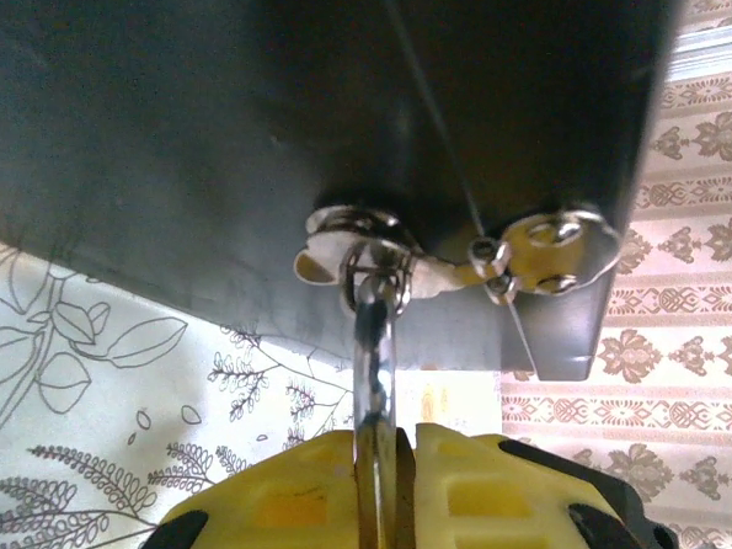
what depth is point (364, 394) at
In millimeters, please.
70
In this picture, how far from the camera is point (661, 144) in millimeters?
637
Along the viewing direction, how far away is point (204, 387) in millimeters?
112
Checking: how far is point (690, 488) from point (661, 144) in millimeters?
438
